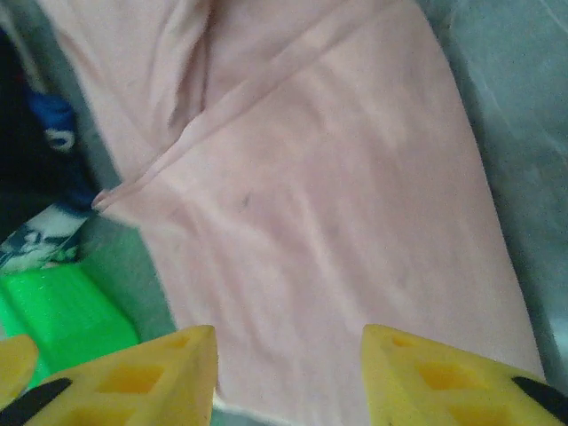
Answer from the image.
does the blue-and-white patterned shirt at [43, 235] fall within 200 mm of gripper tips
no
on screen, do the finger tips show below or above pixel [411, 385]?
above
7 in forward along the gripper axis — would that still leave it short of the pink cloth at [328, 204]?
no
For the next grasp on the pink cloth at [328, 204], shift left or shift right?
right
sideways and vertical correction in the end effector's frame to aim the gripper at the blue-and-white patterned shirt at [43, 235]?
265 mm to the left, then 115 mm down
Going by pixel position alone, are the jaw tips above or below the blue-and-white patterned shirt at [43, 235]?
below
